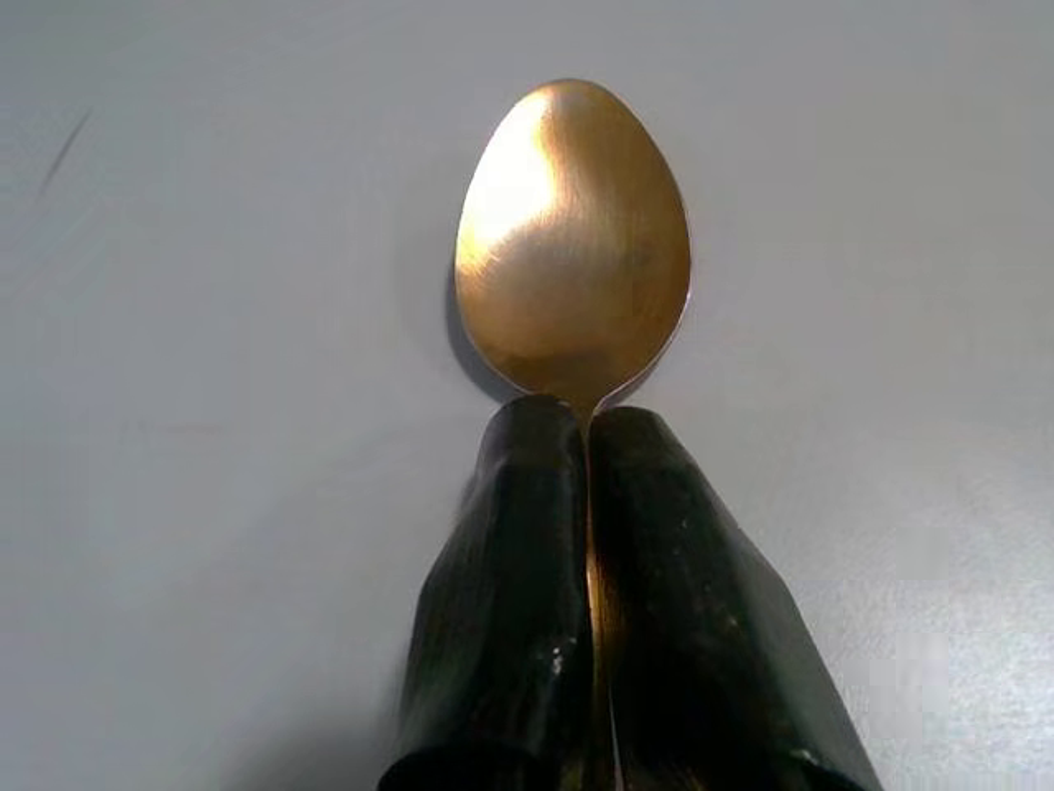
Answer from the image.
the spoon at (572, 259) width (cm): 4.3
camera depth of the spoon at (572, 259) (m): 0.113
